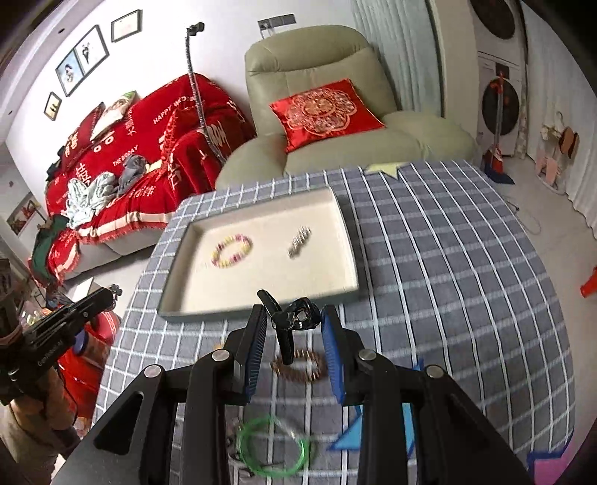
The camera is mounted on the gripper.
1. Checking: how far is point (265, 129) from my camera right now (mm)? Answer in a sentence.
Along the camera's viewing axis, point (265, 129) is 1087 millimeters out.
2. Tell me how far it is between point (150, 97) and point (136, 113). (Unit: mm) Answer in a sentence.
The 3D distance between point (150, 97) and point (136, 113) comes to 164 millimeters.
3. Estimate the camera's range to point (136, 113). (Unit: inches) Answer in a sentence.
In this image, the depth of point (136, 113) is roughly 45.1 inches.
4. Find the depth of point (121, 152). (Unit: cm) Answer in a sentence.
From the viewpoint of this photo, point (121, 152) is 127.6 centimeters away.
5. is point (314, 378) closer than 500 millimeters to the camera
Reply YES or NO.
YES
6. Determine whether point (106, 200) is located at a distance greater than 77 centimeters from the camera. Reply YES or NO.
YES
